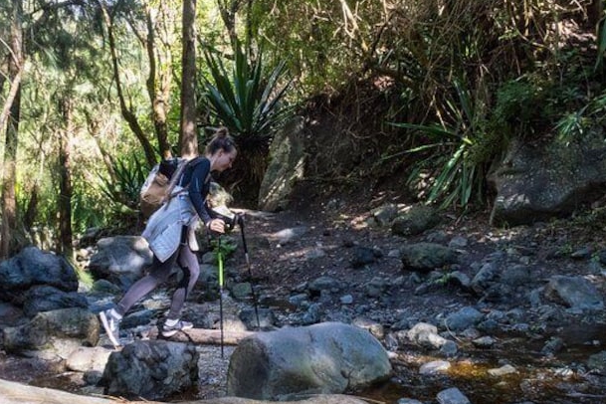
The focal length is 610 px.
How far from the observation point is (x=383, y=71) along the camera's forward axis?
28.3 ft

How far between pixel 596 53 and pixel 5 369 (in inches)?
261

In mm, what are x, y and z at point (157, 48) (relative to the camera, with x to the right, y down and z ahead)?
(-2589, -2738, 10812)

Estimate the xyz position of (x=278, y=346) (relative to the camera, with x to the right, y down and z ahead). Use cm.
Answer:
(-14, 79, 333)

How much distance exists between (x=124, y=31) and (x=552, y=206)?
308 inches

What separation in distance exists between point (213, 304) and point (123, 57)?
687 centimetres

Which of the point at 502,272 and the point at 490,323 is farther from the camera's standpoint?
the point at 502,272

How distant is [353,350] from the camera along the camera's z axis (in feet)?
11.6

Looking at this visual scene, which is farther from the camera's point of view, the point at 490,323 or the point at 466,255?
the point at 466,255

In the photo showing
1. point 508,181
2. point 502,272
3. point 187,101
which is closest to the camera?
point 502,272

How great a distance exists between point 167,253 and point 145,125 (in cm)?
1299

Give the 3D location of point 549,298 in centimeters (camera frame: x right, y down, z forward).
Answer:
(194, 76, 482)

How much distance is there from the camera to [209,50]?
1126 cm

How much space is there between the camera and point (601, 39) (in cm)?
637

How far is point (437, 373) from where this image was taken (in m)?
3.73

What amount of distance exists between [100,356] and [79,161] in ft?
26.1

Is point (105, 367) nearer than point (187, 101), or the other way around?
point (105, 367)

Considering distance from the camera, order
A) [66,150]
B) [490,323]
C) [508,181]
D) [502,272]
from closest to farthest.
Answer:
[490,323] → [502,272] → [508,181] → [66,150]

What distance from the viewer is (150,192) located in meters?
4.29

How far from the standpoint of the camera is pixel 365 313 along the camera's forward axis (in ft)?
17.3

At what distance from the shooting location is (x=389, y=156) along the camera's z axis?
8.78m

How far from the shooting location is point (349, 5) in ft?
29.2

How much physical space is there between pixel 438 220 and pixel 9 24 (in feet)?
20.8
